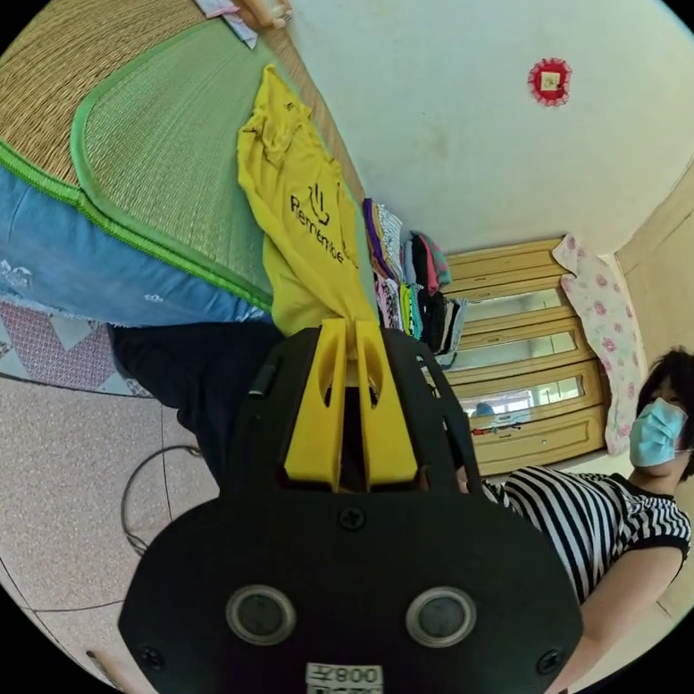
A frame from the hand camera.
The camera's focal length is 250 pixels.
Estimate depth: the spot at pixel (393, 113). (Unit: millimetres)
842
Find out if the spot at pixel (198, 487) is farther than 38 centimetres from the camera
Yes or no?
yes
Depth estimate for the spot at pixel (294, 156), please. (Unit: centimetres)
51
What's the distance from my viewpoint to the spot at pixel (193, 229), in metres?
0.24
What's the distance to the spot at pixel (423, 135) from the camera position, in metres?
0.96
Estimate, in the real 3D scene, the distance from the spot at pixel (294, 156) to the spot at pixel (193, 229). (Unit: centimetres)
44
